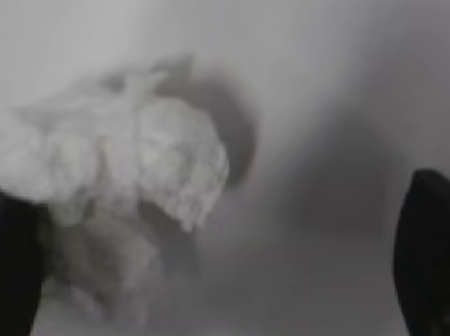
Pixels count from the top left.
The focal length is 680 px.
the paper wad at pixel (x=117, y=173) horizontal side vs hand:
Left
